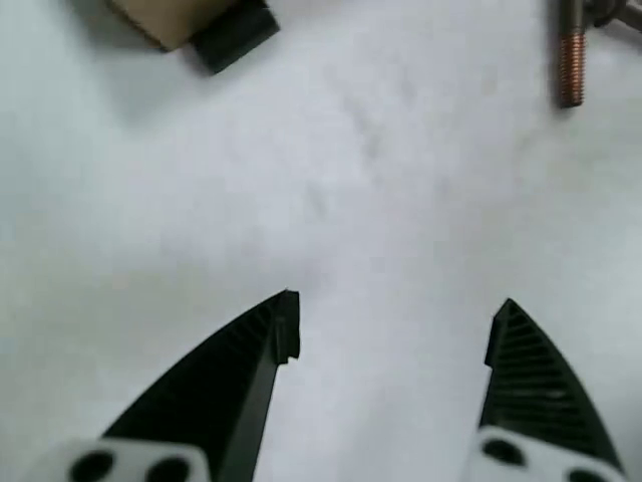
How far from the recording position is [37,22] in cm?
20.9

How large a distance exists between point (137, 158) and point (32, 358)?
10.9 centimetres

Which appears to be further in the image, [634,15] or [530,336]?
[634,15]

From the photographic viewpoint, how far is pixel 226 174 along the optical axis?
0.204 metres

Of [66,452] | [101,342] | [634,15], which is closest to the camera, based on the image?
[66,452]

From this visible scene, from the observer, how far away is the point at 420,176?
195 millimetres

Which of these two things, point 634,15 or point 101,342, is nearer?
point 634,15

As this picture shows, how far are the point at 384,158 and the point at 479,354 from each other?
95mm

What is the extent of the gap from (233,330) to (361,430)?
0.384ft

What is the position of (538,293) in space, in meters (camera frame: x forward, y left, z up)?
(0.193, -0.092, -0.022)

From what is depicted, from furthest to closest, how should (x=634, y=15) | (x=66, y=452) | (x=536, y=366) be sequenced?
(x=634, y=15)
(x=536, y=366)
(x=66, y=452)

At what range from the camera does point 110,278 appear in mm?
211

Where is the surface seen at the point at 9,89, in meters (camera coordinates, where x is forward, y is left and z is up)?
(0.212, 0.146, 0.071)

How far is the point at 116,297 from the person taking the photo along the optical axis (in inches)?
8.34

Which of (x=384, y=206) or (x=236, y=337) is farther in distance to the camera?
(x=384, y=206)

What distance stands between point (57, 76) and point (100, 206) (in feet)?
0.206

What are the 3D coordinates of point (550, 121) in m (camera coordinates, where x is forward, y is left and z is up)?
(0.189, -0.095, 0.050)

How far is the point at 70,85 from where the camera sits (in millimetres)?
209

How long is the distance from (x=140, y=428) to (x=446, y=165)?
15.6 centimetres

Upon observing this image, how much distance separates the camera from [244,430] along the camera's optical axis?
0.292 feet

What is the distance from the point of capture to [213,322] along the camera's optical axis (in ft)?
0.683

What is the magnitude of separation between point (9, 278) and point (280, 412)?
0.471 ft

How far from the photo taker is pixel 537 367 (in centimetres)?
9.7
